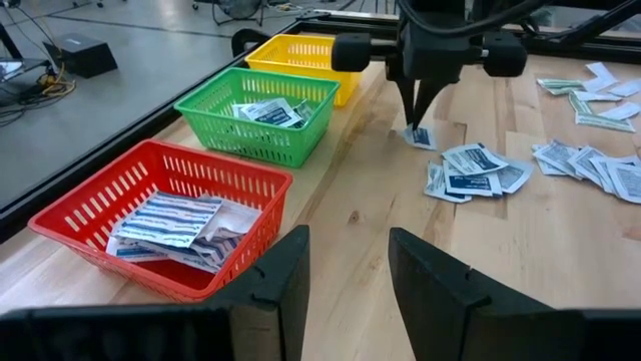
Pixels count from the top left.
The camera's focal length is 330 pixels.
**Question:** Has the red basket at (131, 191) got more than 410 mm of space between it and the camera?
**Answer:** no

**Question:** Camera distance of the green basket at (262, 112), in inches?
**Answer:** approx. 13.6 in

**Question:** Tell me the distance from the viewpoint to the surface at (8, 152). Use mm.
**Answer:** approx. 1880 mm

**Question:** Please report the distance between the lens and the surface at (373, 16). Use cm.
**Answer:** approx. 70.9 cm

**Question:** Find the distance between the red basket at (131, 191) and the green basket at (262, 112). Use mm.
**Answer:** approx. 146 mm

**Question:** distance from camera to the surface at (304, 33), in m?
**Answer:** approx. 0.684 m

